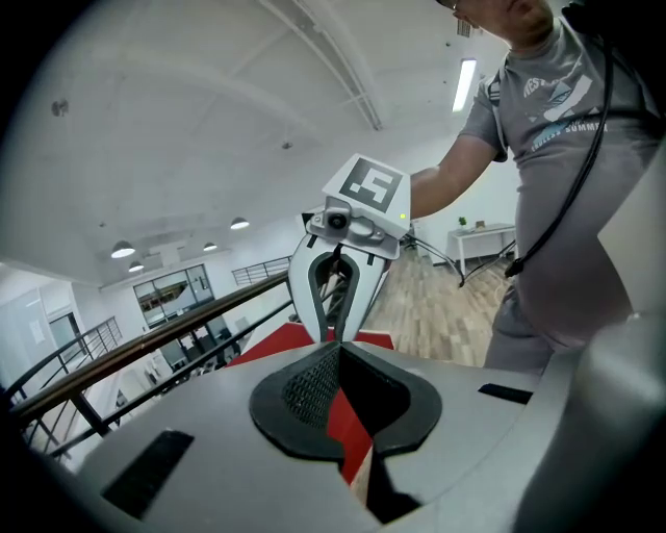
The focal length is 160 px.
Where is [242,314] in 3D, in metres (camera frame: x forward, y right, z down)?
(8.011, -5.573, 2.877)

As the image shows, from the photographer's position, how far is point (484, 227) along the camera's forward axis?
2808 mm

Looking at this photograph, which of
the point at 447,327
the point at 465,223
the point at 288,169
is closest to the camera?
the point at 447,327

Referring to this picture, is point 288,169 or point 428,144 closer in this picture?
point 428,144

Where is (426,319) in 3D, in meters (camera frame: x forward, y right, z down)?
(1.955, 1.197, 0.748)

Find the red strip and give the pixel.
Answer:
[346, 417]

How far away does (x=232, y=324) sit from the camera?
25.428 ft

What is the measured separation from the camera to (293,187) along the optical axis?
4873 millimetres

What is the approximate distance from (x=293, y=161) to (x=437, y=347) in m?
5.486

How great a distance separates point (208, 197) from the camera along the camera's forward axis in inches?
159.82

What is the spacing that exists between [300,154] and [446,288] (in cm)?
501.5

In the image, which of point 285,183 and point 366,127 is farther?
point 285,183

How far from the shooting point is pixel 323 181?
4.434 meters

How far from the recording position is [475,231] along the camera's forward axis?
2.695m

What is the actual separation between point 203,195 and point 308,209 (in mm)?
3542

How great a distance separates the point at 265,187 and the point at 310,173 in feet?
6.214

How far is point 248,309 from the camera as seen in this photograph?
8.043 meters

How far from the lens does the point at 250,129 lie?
246.5cm
